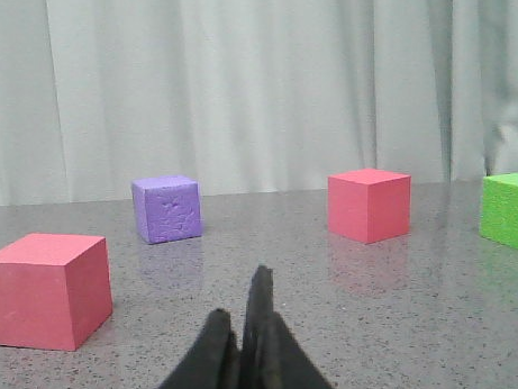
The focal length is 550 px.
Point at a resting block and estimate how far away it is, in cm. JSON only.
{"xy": [45, 280], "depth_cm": 35.4}
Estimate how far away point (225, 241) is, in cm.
58.5
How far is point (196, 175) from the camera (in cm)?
79.3
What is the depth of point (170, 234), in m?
0.588
